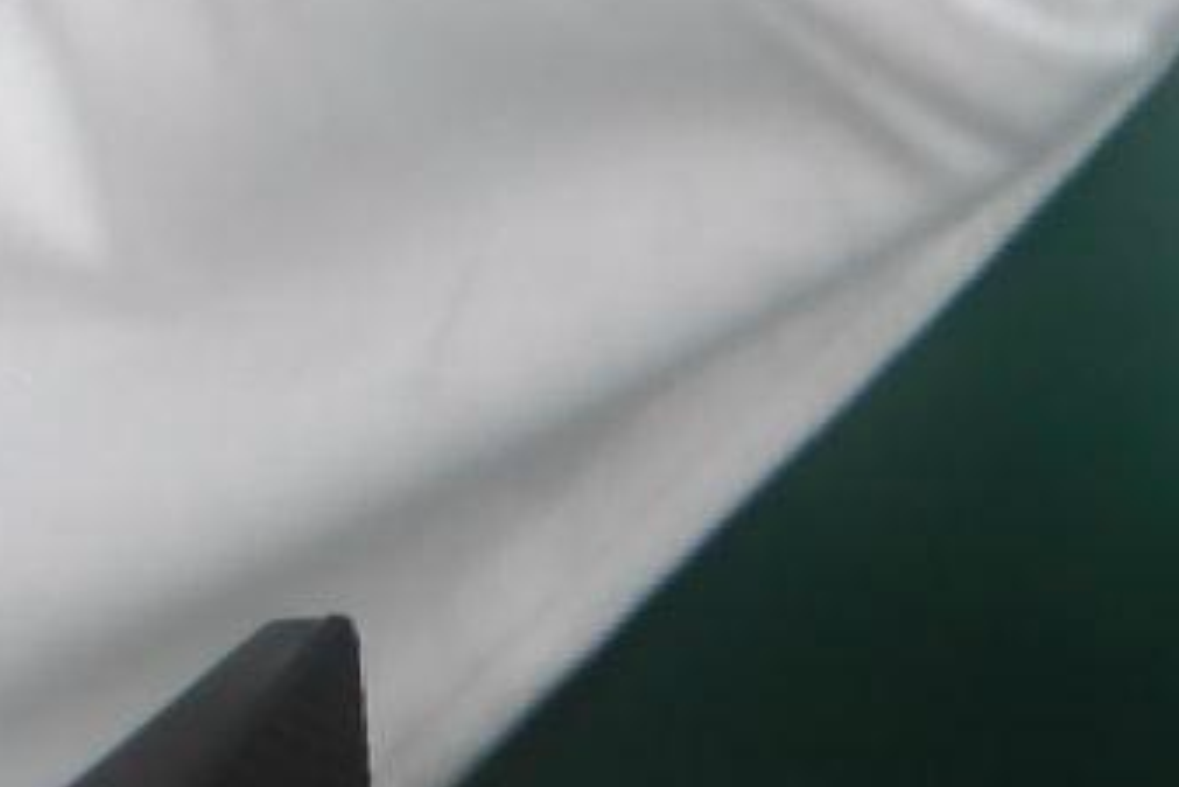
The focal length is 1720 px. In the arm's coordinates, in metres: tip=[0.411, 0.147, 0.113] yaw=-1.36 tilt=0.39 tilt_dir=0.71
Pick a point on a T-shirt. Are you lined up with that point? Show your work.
T-shirt: at (344, 54)
Spot straight below the gripper: (831, 650)
Offset right in the picture ≈ -0.036 m
Offset up in the picture ≈ 0.050 m
Picture right, in the arm's axes = (cos(yaw), sin(yaw)) = (cos(-1.36), sin(-1.36)) = (0.209, -0.978)
Picture up, in the arm's axes = (-sin(yaw), cos(yaw)) = (0.978, 0.209)
Move = offset right × picture right + offset up × picture up = -0.036 × (0.209, -0.978) + 0.050 × (0.978, 0.209) = (0.041, 0.046) m
New position = tip + move = (0.411, 0.147) + (0.041, 0.046) = (0.452, 0.193) m
Distance to move = √(0.041² + 0.046²) = 0.062 m
Lined up (within 0.02 m)? 0.062 ≥ 0.02, so no
